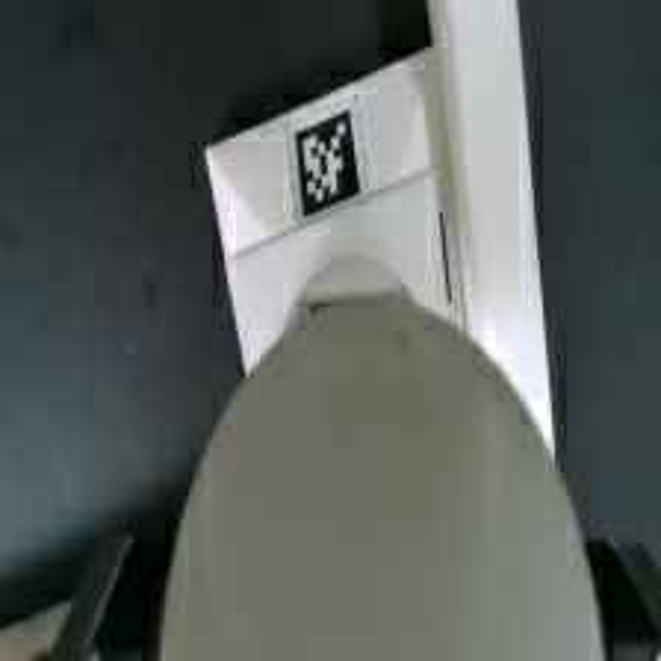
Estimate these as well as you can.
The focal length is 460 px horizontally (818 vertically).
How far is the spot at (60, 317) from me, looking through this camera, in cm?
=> 18.8 cm.
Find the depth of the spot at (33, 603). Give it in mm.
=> 209 mm.
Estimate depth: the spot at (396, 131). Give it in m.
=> 0.163 m.
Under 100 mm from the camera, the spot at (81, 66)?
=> No.
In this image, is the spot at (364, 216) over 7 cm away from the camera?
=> Yes.
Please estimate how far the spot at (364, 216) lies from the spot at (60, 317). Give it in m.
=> 0.136 m.
